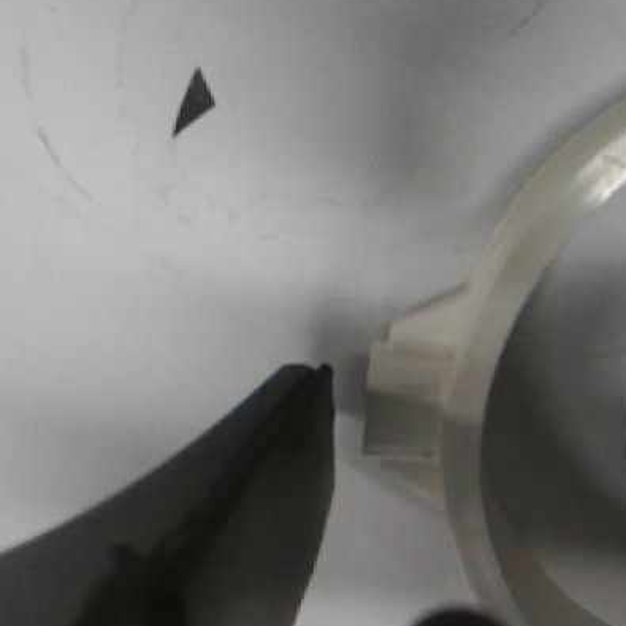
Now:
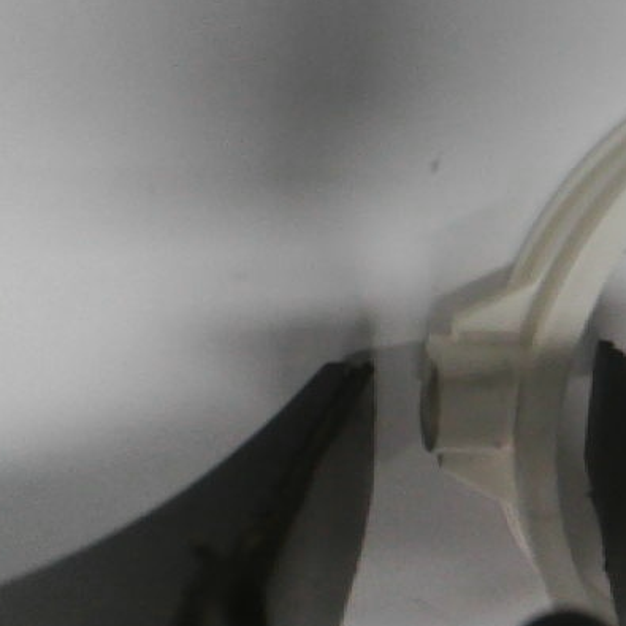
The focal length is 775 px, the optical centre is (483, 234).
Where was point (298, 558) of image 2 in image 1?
on the gripper
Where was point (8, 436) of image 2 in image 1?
out of view
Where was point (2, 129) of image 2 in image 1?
out of view
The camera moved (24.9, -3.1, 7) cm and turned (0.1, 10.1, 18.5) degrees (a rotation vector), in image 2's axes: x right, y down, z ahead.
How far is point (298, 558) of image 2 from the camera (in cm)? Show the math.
Match in image 1: it moves with the camera, so can't triangulate
Estimated depth ≈ 8.3 cm
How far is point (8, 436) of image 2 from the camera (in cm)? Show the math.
Match in image 1: out of view, so can't triangulate
Estimated depth ≈ 11.3 cm
